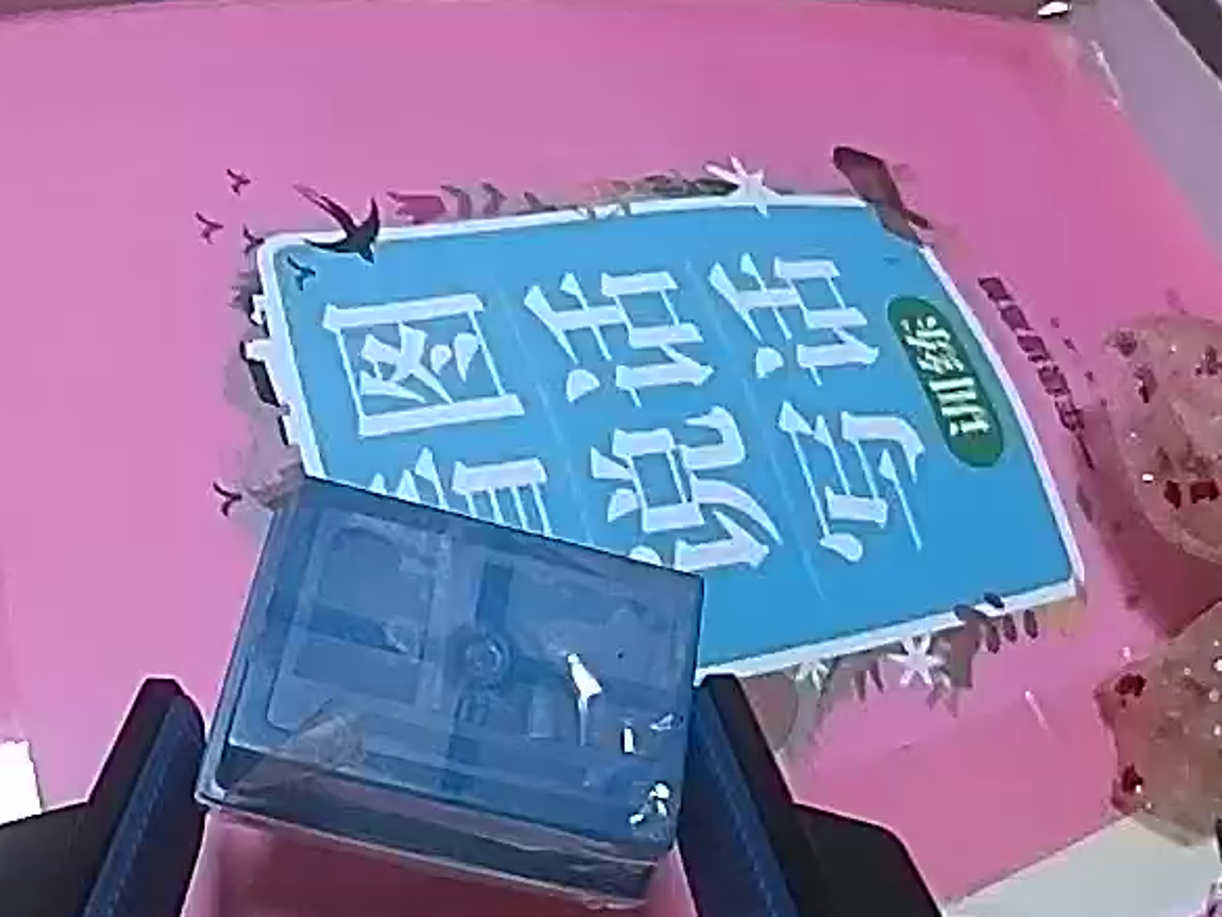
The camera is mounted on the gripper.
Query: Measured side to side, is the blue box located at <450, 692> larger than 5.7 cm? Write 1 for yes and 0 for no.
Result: 0
